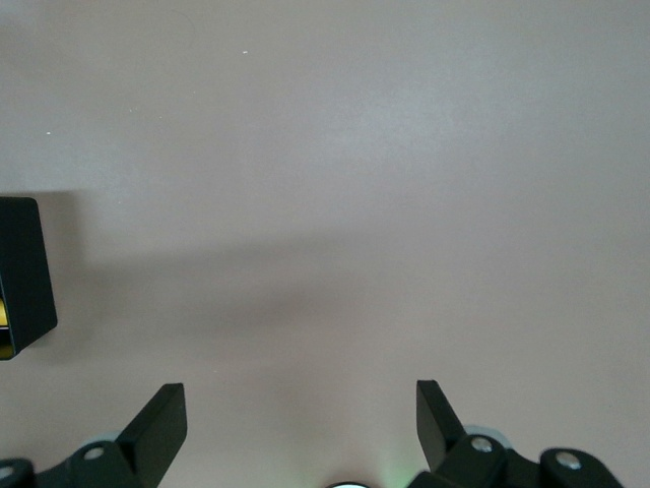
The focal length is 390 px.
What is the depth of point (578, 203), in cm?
59.5
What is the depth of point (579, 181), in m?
0.589
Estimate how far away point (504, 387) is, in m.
0.658
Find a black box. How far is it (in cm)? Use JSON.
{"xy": [27, 312], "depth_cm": 59.4}
